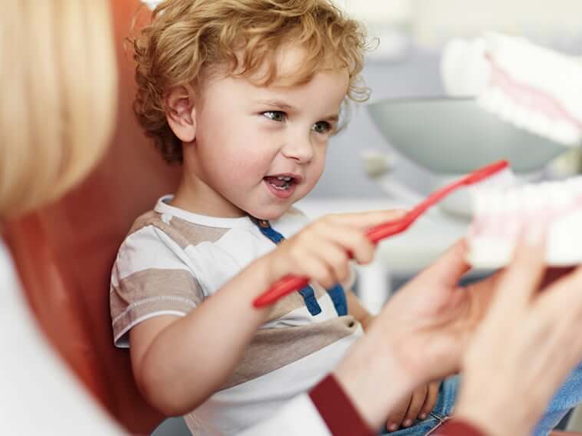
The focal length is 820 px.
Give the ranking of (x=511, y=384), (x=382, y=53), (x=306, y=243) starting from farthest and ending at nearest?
(x=382, y=53), (x=306, y=243), (x=511, y=384)

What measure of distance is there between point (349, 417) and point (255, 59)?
1.37 feet

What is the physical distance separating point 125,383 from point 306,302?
0.21 m

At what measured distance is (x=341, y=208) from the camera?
1842 mm

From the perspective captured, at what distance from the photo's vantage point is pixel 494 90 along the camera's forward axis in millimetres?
596

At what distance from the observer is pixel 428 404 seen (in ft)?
2.92

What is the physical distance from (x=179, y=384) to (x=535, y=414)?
308 millimetres

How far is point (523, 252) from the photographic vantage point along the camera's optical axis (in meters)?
0.53

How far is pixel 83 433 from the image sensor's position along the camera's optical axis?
0.44 m

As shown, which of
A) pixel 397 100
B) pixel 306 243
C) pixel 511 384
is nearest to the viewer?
pixel 511 384

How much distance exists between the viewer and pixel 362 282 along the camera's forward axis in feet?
5.56

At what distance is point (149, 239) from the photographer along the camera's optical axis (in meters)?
0.82

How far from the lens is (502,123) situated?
1307mm

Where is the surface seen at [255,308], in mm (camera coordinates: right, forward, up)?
(-28, 651, -72)

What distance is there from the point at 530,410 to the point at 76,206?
1.47 feet

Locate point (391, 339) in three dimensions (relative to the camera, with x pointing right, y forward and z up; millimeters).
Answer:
(77, 621, -92)

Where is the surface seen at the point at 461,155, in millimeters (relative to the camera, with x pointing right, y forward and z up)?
(285, 1370, 104)

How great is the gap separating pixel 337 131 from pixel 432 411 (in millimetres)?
374

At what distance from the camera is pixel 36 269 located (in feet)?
2.23

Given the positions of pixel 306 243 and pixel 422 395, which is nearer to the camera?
pixel 306 243

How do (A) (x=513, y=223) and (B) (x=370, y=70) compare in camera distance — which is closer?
(A) (x=513, y=223)

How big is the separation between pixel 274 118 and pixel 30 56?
1.39ft

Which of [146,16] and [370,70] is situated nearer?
[146,16]
